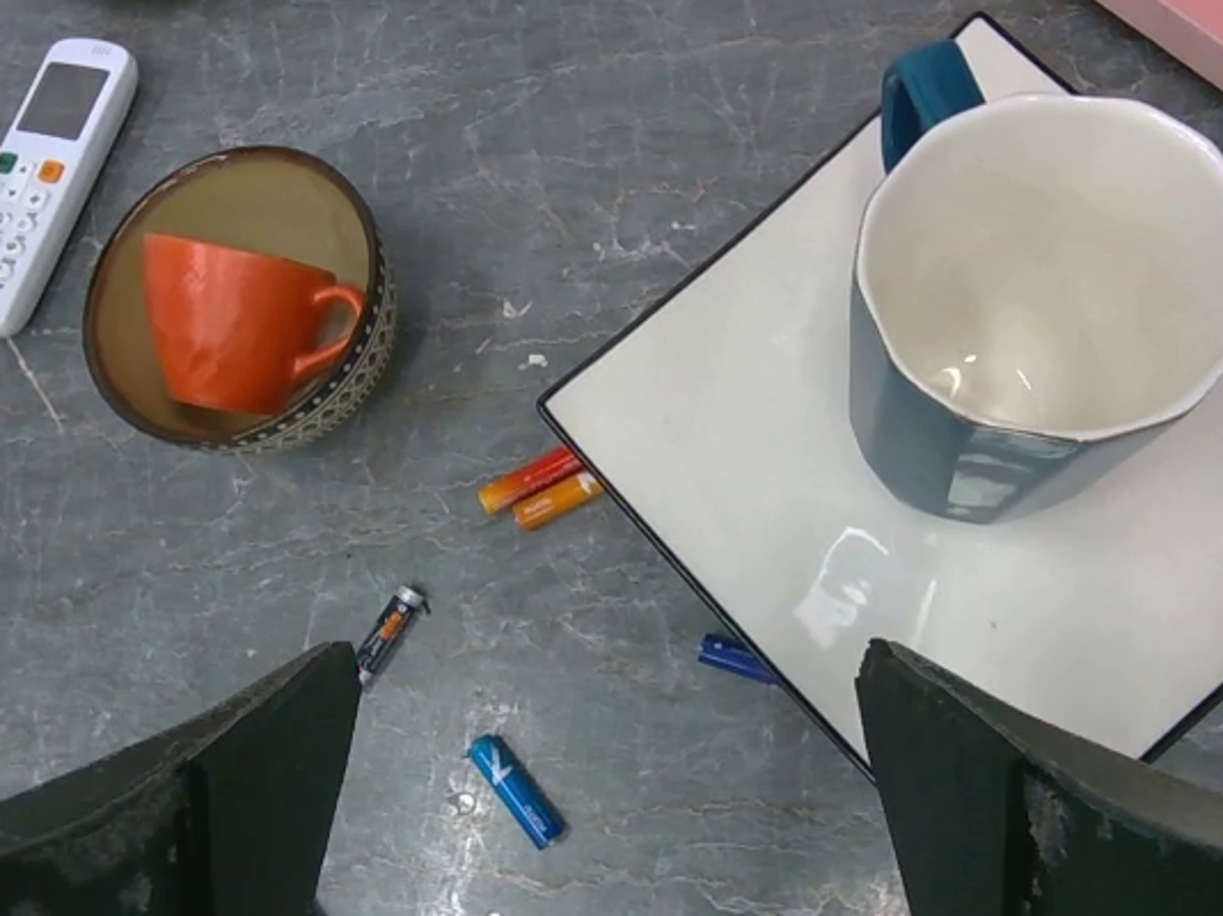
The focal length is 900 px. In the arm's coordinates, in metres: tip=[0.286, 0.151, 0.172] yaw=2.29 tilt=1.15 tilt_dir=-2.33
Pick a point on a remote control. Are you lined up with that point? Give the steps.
Remote control: at (3, 257)
Spot straight below the gripper: (702, 722)
Offset right in the picture ≈ -0.288 m
Offset up in the picture ≈ 0.200 m
Picture right, in the arm's axes = (cos(yaw), sin(yaw)) = (cos(2.29), sin(2.29)) = (-0.659, 0.752)
Picture up, in the arm's axes = (-sin(yaw), cos(yaw)) = (-0.752, -0.659)
Move = offset right · picture right + offset up · picture up = -0.288 · (-0.659, 0.752) + 0.200 · (-0.752, -0.659) = (0.039, -0.348) m
Target = tip + move = (0.286, 0.151) + (0.039, -0.348) = (0.325, -0.197) m
Length of the move = √(0.039² + (-0.348)²) = 0.350 m
Lined up (within 0.02 m)? 0.350 ≥ 0.02, so no
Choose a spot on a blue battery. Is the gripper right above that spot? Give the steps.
Blue battery: at (491, 754)
Spot straight below the gripper: (702, 722)
Offset right in the picture ≈ -0.072 m
Offset up in the picture ≈ -0.009 m
Picture right, in the arm's axes = (cos(yaw), sin(yaw)) = (cos(2.29), sin(2.29)) = (-0.659, 0.752)
Picture up, in the arm's axes = (-sin(yaw), cos(yaw)) = (-0.752, -0.659)
Move = offset right · picture right + offset up · picture up = -0.072 · (-0.659, 0.752) + (-0.009) · (-0.752, -0.659) = (0.054, -0.048) m
Target = tip + move = (0.286, 0.151) + (0.054, -0.048) = (0.340, 0.103) m
Length of the move = √(0.054² + (-0.048)²) = 0.072 m
Lined up (within 0.02 m)? 0.072 ≥ 0.02, so no
